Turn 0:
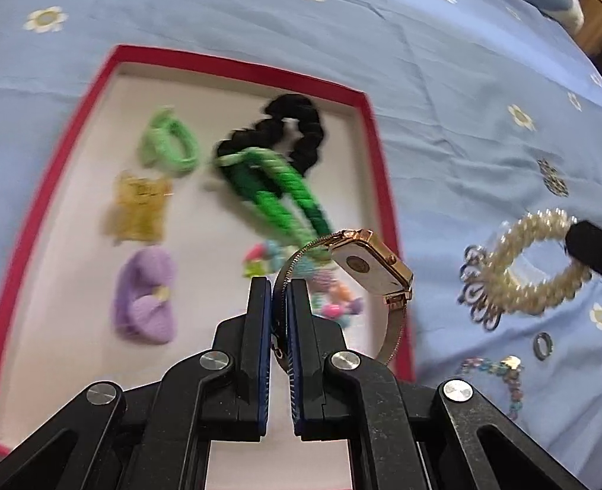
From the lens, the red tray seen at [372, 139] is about 11 inches away.
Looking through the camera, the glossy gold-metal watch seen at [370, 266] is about 6 inches away.
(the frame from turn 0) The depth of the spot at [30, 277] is 6 inches.
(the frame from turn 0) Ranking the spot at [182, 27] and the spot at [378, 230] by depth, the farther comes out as the spot at [182, 27].
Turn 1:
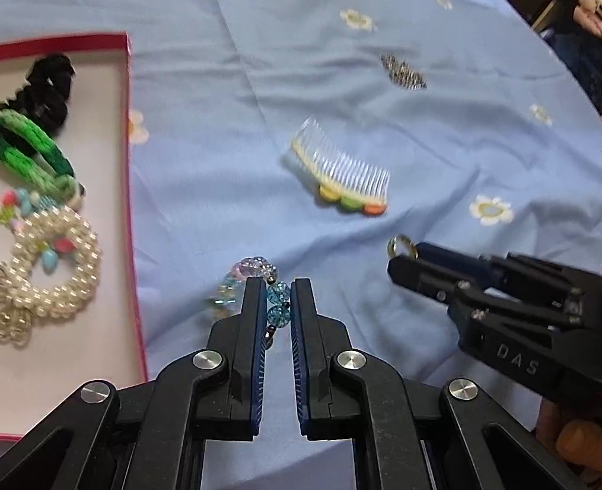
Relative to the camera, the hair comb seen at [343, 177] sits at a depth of 11 inches.
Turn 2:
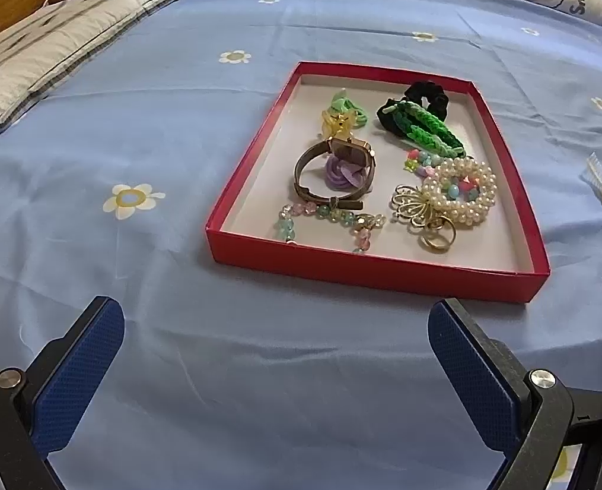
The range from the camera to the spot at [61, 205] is 10 inches.
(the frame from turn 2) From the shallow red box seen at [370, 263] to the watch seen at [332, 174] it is 4 inches.
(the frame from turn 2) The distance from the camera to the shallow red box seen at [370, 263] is 8 inches.
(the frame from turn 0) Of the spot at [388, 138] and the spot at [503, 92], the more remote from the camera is the spot at [503, 92].
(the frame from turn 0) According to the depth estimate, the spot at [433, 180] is 12 inches from the camera.
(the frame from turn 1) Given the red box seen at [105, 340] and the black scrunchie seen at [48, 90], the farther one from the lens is the black scrunchie.
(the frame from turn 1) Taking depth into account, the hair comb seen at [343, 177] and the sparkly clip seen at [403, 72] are 8 inches apart.
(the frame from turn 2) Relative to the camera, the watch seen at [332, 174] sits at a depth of 11 inches.
